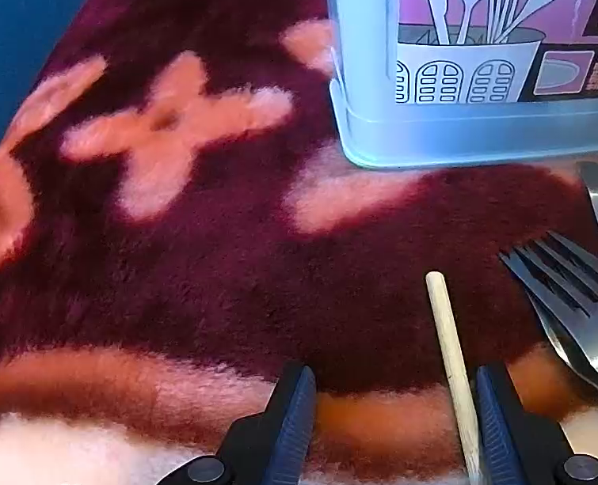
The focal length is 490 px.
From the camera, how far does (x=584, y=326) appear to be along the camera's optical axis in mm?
105

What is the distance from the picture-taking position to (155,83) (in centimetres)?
21.6

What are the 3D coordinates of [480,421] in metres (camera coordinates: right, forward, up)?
(0.042, 0.106, -0.043)

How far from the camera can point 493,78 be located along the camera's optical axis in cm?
13.3

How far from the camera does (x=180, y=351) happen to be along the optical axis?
13.1cm

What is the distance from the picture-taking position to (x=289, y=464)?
9.3 cm

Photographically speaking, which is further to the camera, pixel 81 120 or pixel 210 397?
pixel 81 120

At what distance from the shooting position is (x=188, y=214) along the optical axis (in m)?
0.163

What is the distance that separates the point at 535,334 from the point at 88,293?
13.4cm

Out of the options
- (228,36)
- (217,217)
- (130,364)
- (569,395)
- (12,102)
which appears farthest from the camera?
(12,102)

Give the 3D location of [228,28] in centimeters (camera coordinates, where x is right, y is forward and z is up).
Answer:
(-4.0, 23.4, 10.9)

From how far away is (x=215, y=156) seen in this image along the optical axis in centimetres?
18.0

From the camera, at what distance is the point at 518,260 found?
0.432 feet

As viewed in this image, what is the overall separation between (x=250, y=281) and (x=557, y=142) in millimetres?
115

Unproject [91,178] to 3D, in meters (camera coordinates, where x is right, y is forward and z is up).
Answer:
(-0.084, 0.184, 0.025)

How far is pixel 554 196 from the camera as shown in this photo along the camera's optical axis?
0.146m

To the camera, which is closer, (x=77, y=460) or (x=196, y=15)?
(x=77, y=460)

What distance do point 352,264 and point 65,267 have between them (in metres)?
0.098

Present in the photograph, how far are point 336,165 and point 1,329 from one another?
0.131 meters

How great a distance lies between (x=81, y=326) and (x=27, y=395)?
0.094 feet

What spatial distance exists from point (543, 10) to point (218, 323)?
0.125 meters

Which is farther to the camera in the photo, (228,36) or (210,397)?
(228,36)

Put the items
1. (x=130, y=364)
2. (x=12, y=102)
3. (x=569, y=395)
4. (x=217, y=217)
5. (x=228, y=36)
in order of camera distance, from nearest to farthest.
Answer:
1. (x=569, y=395)
2. (x=130, y=364)
3. (x=217, y=217)
4. (x=228, y=36)
5. (x=12, y=102)
